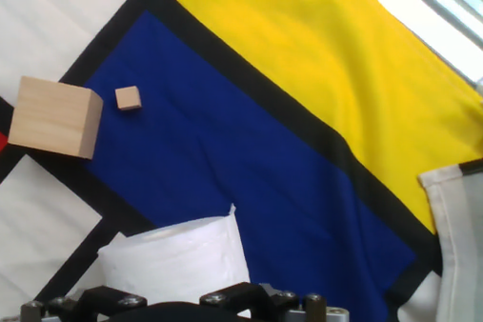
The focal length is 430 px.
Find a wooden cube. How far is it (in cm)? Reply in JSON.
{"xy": [58, 109], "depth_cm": 36.5}
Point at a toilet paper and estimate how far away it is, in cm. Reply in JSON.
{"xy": [172, 263], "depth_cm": 31.1}
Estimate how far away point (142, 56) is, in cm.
42.6
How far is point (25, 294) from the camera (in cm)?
41.4
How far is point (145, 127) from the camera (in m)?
0.423
